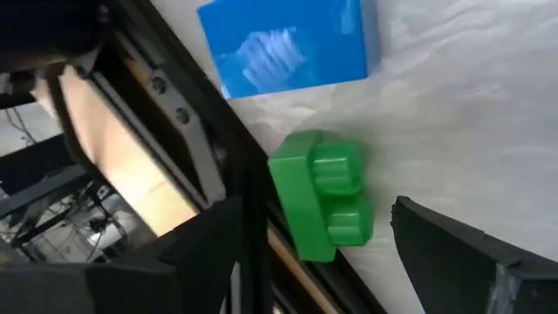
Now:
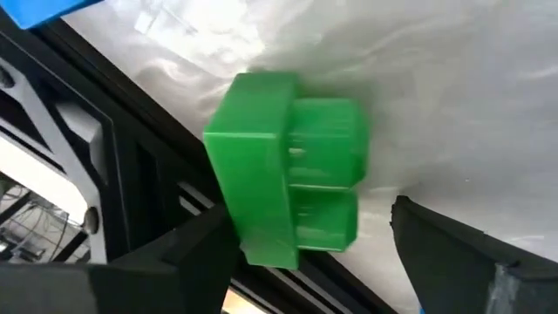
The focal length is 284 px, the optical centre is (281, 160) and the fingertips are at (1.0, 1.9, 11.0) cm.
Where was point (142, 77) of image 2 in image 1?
[255, 126]
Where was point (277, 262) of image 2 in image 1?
[319, 256]
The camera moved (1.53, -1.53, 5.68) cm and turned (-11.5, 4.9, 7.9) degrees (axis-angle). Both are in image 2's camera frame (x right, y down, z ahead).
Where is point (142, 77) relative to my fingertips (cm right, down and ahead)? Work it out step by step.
In image 1: (255, 126)
Lens distortion: small
Without the rotation = (255, 126) rotated by (11.5, -4.9, -7.9) degrees = (220, 71)
Shift in x = 220 - 142 = 78 px
Pixels from centre = 220 - 281 = -61 px
Depth = (focal length * move right - pixels from centre * move ahead) / shift = (284 * 1.53 - (-61) * 5.68) / 78 = (434.52 - (-346.48)) / 78 = 781 / 78 = 10.0 cm
Right of the camera = (x - centre x) * depth / focal length = (142 - 281) * 10.0 / 284 = -4.9 cm
Down from the camera = (y - centre y) * depth / focal length = (77 - 160) * 10.0 / 284 = -2.9 cm
From the fingertips = (right, down, depth) - fingertips = (-4.9, -2.9, 10.0) - (1.0, 1.9, 11.0) = (-5.9, -4.8, -1.0) cm
Between the fingers? no
